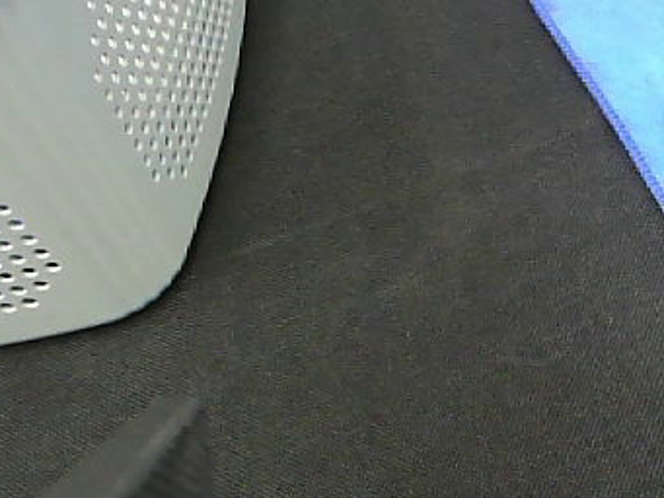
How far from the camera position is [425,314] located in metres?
0.43

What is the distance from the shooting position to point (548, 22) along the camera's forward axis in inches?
20.13

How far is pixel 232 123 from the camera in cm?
52.6

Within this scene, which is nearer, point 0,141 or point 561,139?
point 0,141

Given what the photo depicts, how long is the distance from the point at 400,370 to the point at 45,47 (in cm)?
18.9

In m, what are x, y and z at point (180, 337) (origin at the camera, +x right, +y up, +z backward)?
(-0.068, -0.040, -0.450)

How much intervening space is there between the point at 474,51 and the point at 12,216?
0.852 feet

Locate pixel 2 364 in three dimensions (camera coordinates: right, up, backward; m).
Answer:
(-0.149, -0.052, -0.466)

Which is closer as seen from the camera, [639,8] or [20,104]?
[20,104]

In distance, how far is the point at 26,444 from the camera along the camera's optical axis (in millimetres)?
437

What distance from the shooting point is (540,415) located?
1.259 feet

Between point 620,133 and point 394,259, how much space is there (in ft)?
0.42

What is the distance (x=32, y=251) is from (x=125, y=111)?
0.07 metres

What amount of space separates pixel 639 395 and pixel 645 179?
11.3 cm

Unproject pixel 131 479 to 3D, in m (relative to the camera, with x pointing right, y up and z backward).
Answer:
(-0.019, -0.022, -0.098)

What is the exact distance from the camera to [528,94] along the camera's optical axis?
489 millimetres

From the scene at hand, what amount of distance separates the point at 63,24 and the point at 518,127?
22.7cm

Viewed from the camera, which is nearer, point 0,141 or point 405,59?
point 0,141

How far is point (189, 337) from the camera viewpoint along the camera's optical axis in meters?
0.45

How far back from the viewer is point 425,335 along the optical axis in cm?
41.9

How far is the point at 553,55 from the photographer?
1.646 ft
